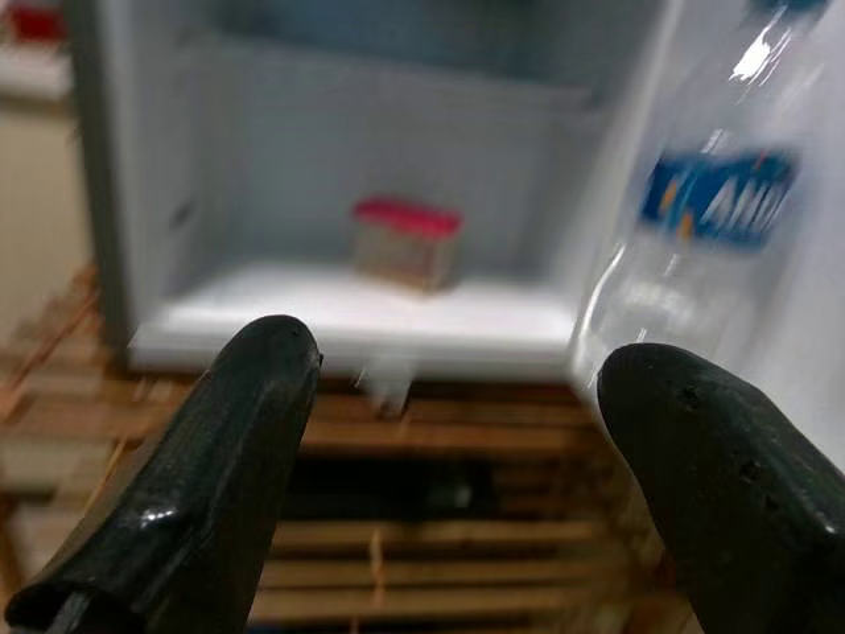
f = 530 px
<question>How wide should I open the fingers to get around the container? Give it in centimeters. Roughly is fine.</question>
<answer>9 centimeters.</answer>
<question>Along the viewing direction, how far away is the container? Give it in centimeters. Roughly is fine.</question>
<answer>47 centimeters.</answer>
